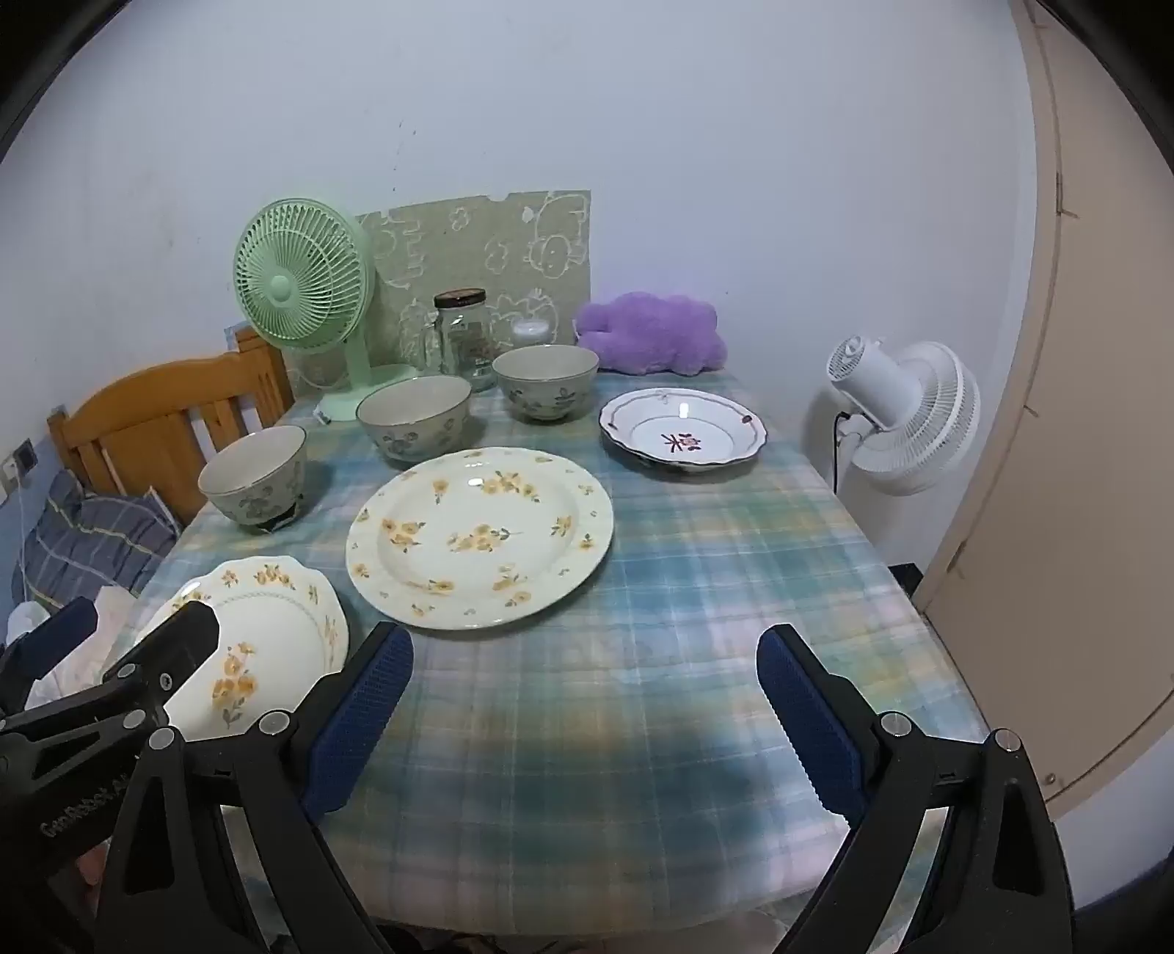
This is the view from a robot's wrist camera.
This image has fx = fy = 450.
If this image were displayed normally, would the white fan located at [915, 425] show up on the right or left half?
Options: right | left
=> right
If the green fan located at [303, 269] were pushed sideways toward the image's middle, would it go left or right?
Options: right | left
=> right
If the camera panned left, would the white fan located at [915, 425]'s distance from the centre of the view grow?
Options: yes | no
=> yes
